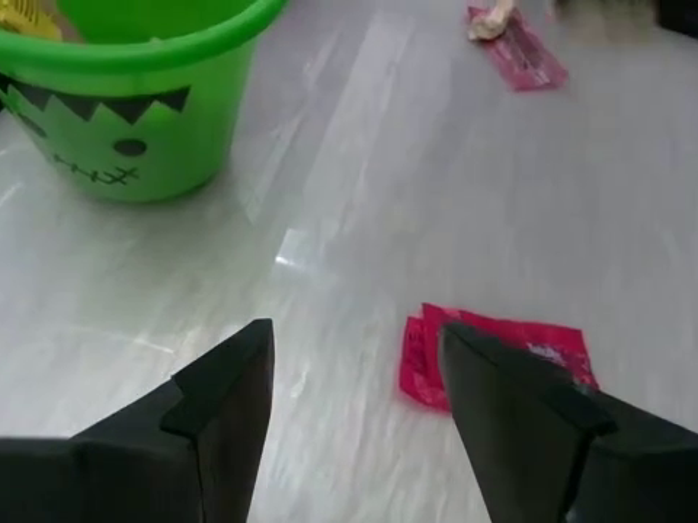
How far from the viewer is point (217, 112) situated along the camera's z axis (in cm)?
23.4

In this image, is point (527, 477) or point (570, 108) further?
point (570, 108)

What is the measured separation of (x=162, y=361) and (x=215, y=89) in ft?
0.458

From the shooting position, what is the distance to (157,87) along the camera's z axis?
18.9cm

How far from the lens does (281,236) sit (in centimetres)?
29.6

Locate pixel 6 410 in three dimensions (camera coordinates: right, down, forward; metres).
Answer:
(-0.163, 0.071, 0.211)

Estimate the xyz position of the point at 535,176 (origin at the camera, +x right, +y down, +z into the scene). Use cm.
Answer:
(14.4, -6.6, 37.6)

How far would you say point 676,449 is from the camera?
4.9 centimetres

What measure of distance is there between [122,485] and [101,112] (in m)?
0.195

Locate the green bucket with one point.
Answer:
(125, 87)

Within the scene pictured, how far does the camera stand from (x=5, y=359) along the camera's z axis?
0.222 m

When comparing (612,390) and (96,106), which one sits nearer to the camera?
(96,106)

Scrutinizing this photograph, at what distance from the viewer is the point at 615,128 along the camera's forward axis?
0.429m

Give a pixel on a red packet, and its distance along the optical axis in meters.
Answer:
(420, 366), 0.269 meters

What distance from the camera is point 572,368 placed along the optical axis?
0.291 metres

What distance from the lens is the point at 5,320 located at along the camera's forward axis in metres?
0.231

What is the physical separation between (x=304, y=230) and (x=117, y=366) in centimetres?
13.6

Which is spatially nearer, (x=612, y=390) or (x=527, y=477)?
(x=527, y=477)

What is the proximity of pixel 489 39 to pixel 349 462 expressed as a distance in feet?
1.312
